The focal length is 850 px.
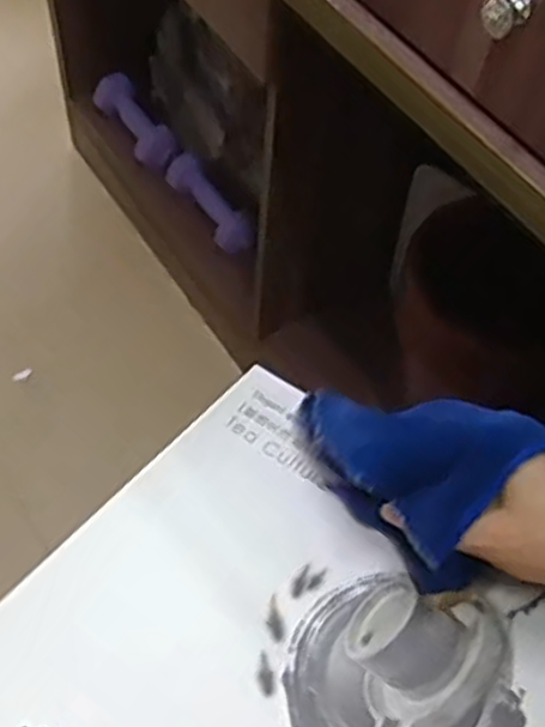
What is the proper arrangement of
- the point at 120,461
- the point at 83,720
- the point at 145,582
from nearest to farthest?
the point at 83,720 < the point at 145,582 < the point at 120,461

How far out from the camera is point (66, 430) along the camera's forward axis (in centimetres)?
124.1

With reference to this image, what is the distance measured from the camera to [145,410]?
1281 millimetres

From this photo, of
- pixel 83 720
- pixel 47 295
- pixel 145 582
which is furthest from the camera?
pixel 47 295

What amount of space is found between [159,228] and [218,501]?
2.833 feet

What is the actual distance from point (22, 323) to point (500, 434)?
1.047 meters

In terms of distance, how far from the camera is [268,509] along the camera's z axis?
491mm

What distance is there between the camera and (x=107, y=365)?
1322 millimetres

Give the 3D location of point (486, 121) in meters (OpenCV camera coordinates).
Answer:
(0.135, -0.153, 0.539)

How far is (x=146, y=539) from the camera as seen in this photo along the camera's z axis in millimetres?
467

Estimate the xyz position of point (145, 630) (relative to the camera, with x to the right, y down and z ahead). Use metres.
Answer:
(-0.065, 0.136, 0.433)

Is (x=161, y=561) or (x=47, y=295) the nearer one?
(x=161, y=561)

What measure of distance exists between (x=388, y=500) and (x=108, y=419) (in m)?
0.865

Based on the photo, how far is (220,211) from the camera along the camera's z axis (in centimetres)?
123.2

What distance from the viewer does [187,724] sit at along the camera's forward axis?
405 millimetres

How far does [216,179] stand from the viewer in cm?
129.2

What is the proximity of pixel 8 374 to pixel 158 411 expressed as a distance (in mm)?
231

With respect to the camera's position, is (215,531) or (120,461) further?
(120,461)

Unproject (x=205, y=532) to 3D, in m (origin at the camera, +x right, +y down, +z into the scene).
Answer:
(-0.038, 0.095, 0.476)

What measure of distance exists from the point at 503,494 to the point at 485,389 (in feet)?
1.353

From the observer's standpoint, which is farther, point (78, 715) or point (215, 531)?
point (215, 531)

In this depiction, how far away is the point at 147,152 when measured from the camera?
1.306 meters
